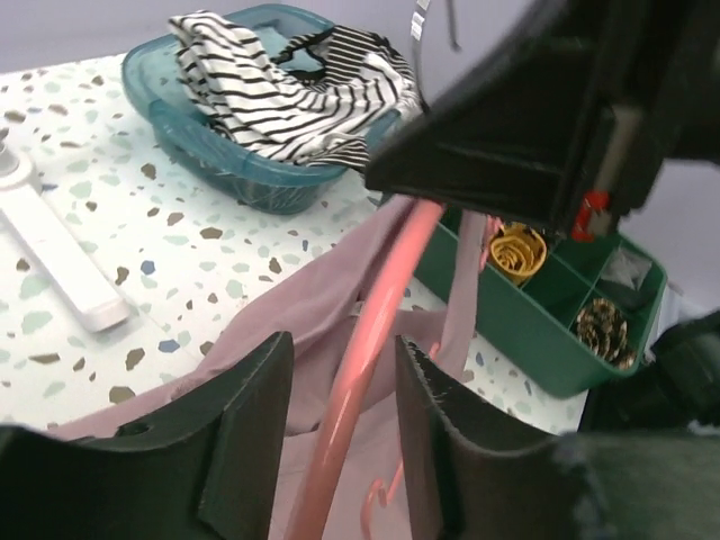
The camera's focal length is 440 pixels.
Need the closer of the surface at (x=426, y=86) and the surface at (x=662, y=344) to the camera.
surface at (x=662, y=344)
I need to know: is the surface at (x=43, y=316) nearer the camera than the surface at (x=554, y=180) is? Write 1 for yes and 0 for no.
0
At what distance from the camera does the surface at (x=90, y=75) appear, in mm? No need to be exact.
516
The surface at (x=392, y=422) and the surface at (x=647, y=331): which of them is farther from the lens?
surface at (x=647, y=331)
The surface at (x=43, y=316) and the surface at (x=647, y=331): distance, in mm? No need to be exact.
542
